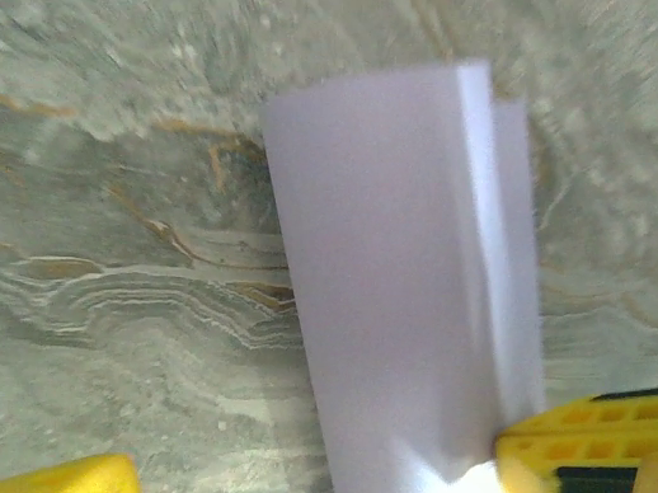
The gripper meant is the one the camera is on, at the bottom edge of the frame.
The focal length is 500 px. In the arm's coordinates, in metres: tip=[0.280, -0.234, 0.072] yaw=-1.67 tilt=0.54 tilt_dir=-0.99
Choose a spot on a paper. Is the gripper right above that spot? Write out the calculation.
Paper: at (405, 437)
Going straight down, the gripper lands at: (300, 394)
Error right in the picture ≈ 0.032 m
Error up in the picture ≈ -0.017 m
Picture right, in the arm's axes = (cos(yaw), sin(yaw)) = (cos(-1.67), sin(-1.67)) = (-0.099, -0.995)
Picture up, in the arm's axes = (-sin(yaw), cos(yaw)) = (0.995, -0.099)
Move = error right * picture right + error up * picture up = 0.032 * (-0.099, -0.995) + (-0.017) * (0.995, -0.099) = (-0.020, -0.030) m
Goal = tip + move = (0.280, -0.234) + (-0.020, -0.030) = (0.260, -0.264) m
Distance to move = sqrt((-0.020)^2 + (-0.030)^2) = 0.036 m
Lined up (within 0.02 m)? 0.036 >= 0.02, so no
